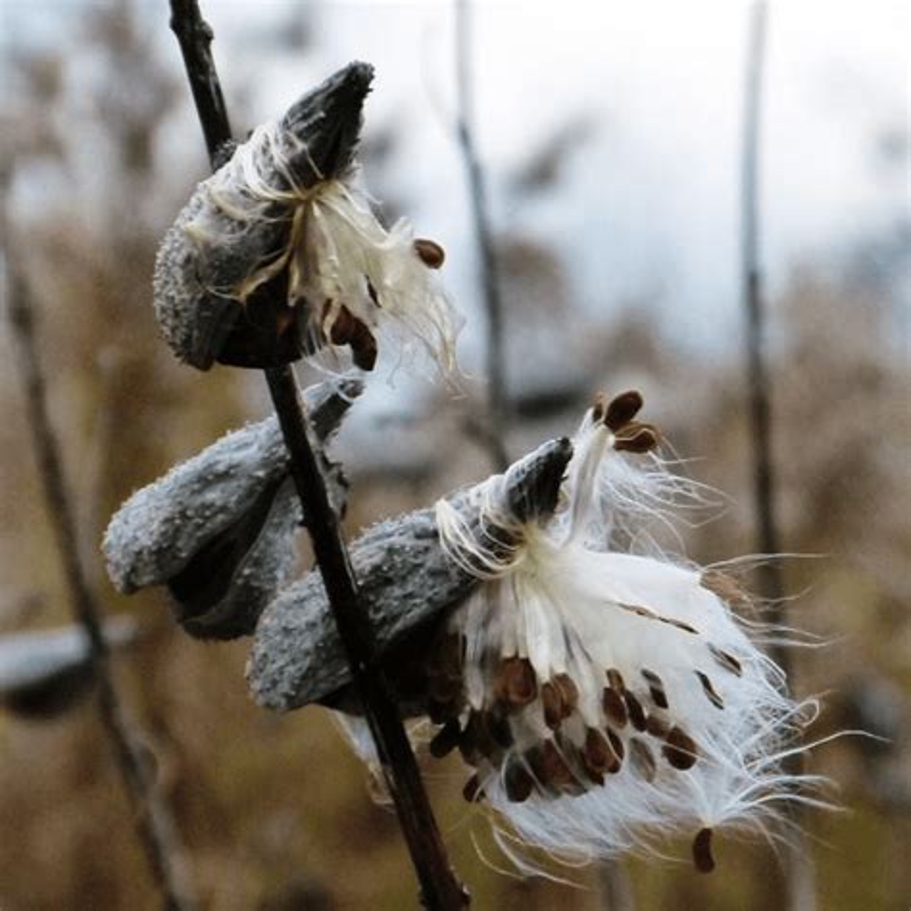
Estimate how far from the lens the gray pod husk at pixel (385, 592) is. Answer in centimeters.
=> Estimated at 52.9 centimeters.
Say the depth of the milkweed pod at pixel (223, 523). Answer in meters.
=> 0.549 meters.
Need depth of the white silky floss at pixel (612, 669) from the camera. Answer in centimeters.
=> I'd estimate 53.3 centimeters.
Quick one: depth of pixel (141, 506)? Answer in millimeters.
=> Maybe 549 millimeters.
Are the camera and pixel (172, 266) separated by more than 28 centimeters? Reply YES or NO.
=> YES
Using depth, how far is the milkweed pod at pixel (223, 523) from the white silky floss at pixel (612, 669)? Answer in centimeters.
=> I'd say 9.6 centimeters.
